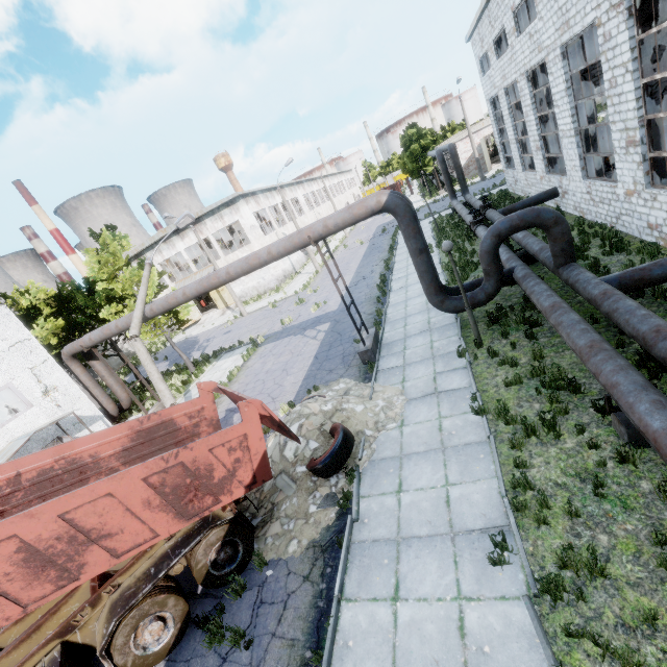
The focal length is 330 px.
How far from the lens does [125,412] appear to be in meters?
20.7

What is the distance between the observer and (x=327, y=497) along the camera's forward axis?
7715 millimetres

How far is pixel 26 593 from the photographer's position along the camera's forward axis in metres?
4.86

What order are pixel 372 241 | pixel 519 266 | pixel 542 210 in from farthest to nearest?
pixel 372 241, pixel 519 266, pixel 542 210

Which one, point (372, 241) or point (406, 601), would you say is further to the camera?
point (372, 241)

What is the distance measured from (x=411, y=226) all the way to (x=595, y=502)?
787cm

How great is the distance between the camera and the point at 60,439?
47.1 feet

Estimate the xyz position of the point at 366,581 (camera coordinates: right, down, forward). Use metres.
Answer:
(0.58, 4.34, 5.84)

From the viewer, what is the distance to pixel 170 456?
597 centimetres

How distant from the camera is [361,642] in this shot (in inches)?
201

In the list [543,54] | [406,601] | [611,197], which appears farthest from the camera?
[543,54]

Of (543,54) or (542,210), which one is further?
(543,54)

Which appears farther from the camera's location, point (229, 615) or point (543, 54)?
point (543, 54)

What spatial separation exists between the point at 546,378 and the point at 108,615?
1009 cm

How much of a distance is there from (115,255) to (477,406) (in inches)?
775

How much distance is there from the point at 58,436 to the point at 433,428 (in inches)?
625

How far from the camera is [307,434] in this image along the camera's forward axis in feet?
29.3

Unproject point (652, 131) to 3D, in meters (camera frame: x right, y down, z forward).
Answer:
(9.96, -6.29, 10.40)

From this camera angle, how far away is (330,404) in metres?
9.67

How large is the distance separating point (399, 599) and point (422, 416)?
4242 mm

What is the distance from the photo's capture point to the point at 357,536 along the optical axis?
6656 mm

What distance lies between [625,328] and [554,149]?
16299 millimetres

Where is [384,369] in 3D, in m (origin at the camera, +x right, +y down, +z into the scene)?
(1.77, 1.26, 11.71)
